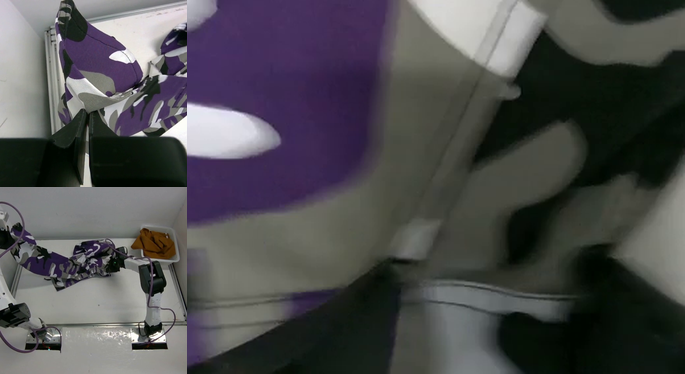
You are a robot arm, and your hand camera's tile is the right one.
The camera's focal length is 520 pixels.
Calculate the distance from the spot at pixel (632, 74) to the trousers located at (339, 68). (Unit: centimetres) about 6.3 centimetres
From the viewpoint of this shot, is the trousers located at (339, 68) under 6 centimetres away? no
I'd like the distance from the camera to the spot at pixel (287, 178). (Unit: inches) about 4.7 inches
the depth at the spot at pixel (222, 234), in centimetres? about 12.4 centimetres
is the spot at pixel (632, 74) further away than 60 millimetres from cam yes
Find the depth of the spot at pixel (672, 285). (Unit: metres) about 0.125 metres
